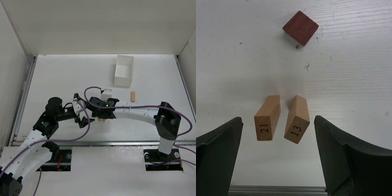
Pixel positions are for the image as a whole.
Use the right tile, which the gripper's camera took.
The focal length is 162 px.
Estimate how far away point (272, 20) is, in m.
0.189
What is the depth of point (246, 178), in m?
0.255
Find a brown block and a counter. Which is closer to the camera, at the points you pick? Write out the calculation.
Brown block: pixel (300, 27), depth ~ 17.3 cm
Counter: pixel (201, 61), depth ~ 20.9 cm
Depths: 17.3 < 20.9
Closer to the camera: brown block
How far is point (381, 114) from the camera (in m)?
0.208
